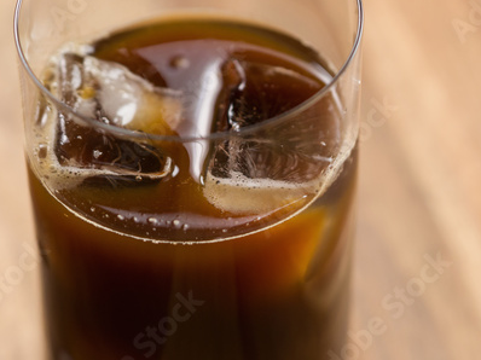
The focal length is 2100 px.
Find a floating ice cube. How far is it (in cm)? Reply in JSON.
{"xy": [108, 108], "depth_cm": 43.4}
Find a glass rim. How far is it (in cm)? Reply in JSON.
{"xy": [219, 133], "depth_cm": 41.2}
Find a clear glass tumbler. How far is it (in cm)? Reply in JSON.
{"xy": [193, 205], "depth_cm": 41.9}
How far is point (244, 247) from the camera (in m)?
0.422
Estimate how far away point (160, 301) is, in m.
0.428
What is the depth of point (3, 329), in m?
0.494
